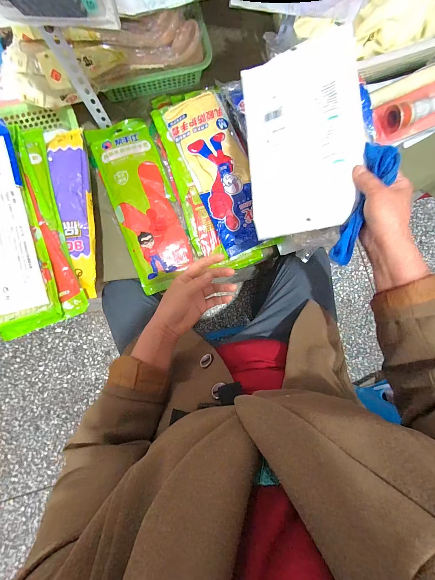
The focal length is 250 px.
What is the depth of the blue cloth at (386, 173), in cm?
34.7
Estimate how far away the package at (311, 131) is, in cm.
39.4
